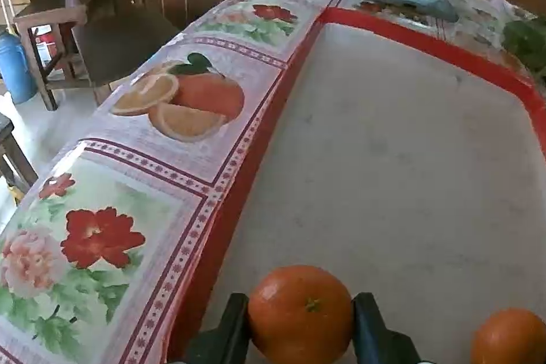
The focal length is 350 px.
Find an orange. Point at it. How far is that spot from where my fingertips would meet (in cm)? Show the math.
Where the fingertips would meet: at (298, 303), depth ≈ 13.1 cm
Orange: at (300, 318), depth ≈ 10.0 cm
Ahead = object depth − fingertip depth = 10.0 − 13.1 = -3.1 cm
Right of the fingertips ≈ 0.1 cm
Down from the fingertips ≈ -0.4 cm
Straight-line distance = √(ahead² + right² + down²) = √((-3.1)² + 0.1² + (-0.4)²) = 3.1 cm
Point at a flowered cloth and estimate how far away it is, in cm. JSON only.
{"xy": [87, 242], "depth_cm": 14.3}
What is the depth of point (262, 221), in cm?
16.6
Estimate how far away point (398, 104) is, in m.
0.235
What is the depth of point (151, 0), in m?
1.118
